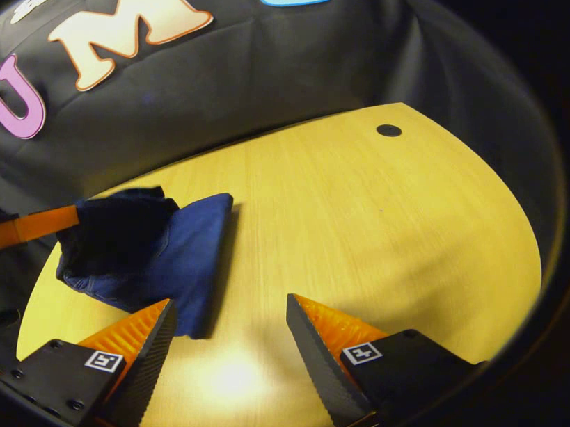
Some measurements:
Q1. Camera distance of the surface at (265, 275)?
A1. 26.2 cm.

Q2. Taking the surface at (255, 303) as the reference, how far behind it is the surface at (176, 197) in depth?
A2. 20.3 cm.

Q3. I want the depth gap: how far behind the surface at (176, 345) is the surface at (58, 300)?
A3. 8.0 cm.

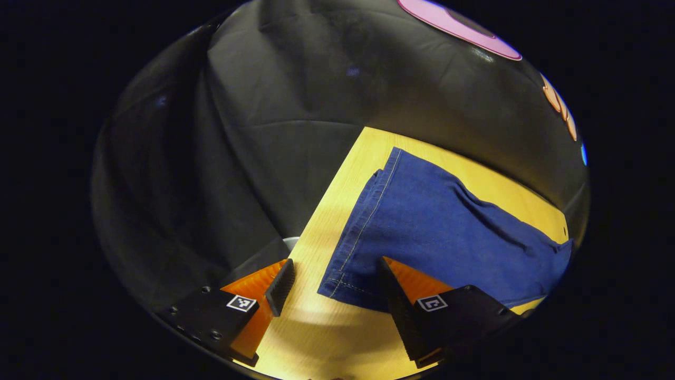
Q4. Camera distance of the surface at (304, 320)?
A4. 10.1 cm.

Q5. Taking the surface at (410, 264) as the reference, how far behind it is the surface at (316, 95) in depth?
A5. 16.8 cm.

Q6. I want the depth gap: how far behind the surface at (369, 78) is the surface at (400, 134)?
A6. 8.1 cm.

